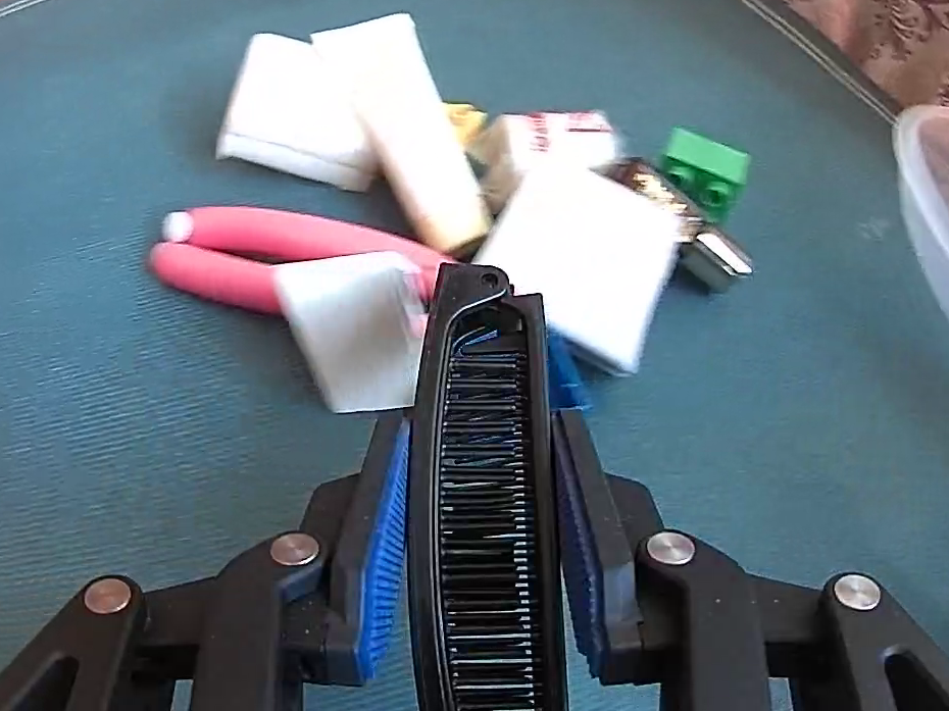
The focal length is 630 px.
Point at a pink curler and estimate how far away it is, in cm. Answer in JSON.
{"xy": [234, 275], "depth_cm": 19.4}
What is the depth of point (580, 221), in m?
0.18
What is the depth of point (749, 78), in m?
0.32
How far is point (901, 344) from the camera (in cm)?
20.7
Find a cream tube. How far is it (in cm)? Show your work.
Pixel: (414, 139)
Endpoints: (373, 150), (448, 110)
Size in the image = √((448 - 373)² + (150 - 110)²) = 85 px
Real size ≈ 3.1 cm
Distance from the camera = focal length × real size / size in the image = 630 × 3.1 / 85 = 23.0 cm
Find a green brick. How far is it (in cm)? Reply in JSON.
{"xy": [705, 169], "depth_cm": 21.8}
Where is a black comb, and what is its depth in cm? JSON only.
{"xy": [486, 506], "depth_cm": 10.1}
